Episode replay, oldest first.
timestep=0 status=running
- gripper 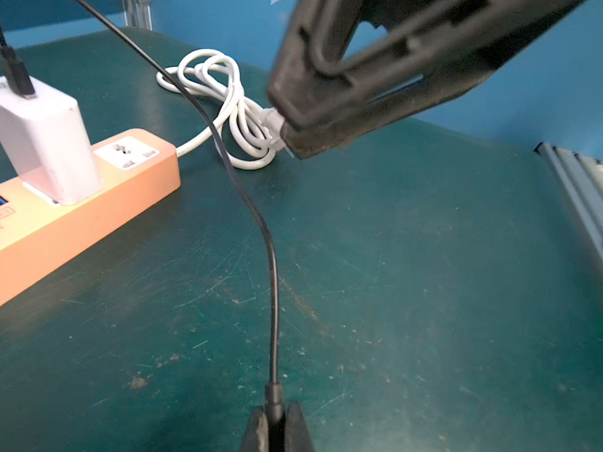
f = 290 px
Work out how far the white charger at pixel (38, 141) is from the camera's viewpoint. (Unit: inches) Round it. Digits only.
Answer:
5
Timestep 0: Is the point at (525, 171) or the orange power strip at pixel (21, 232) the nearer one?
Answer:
orange power strip at pixel (21, 232)
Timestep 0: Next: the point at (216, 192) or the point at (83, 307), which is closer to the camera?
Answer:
point at (83, 307)
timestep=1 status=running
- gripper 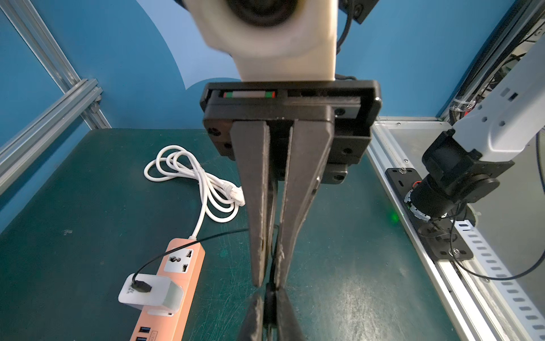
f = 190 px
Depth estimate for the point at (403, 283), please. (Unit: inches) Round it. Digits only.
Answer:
12
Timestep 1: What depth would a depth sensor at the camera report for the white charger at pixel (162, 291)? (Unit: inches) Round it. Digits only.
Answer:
8
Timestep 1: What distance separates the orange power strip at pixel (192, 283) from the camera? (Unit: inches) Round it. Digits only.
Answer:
10
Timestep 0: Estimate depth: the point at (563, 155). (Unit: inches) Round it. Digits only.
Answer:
17
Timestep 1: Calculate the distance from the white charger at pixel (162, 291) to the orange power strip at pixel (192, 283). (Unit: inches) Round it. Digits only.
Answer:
2
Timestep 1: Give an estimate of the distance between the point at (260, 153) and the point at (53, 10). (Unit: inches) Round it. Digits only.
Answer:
22
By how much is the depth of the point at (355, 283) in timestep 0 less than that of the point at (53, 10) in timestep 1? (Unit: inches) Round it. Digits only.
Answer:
6
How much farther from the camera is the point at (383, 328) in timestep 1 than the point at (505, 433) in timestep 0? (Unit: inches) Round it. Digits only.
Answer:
4
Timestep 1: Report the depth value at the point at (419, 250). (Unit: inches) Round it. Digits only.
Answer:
13
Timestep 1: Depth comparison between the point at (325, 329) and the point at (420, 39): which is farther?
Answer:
point at (420, 39)
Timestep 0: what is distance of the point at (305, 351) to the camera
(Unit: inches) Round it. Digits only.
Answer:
6
